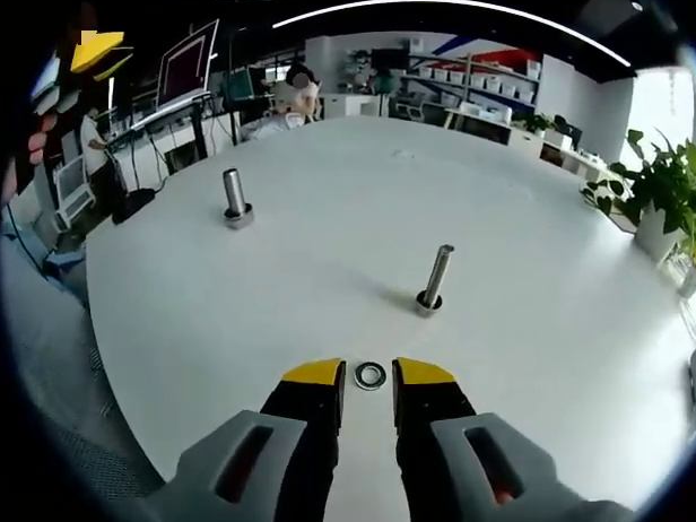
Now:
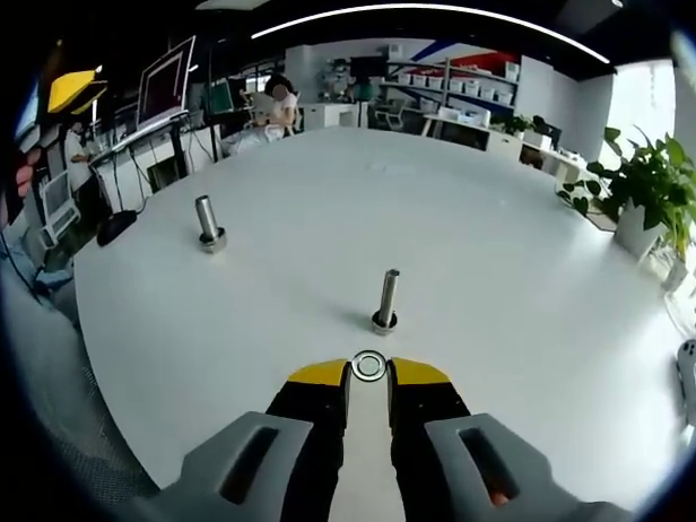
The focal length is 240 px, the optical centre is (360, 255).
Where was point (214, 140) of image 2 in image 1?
[233, 126]
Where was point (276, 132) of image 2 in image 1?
[297, 120]
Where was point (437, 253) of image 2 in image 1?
[471, 240]
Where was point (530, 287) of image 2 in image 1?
[559, 280]
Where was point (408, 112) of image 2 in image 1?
[429, 106]
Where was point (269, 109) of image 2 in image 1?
[290, 97]
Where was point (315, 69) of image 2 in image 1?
[336, 60]
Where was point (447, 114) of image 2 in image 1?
[469, 109]
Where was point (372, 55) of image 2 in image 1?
[393, 48]
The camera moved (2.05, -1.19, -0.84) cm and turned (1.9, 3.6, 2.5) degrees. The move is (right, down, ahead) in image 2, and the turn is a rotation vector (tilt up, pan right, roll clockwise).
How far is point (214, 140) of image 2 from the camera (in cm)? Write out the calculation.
In image 1: (233, 126)
Lens distortion: too large to triangulate
Depth ≈ 160.3 cm
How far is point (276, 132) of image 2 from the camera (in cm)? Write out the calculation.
In image 1: (297, 120)
Lens distortion: too large to triangulate
Depth ≈ 182.5 cm
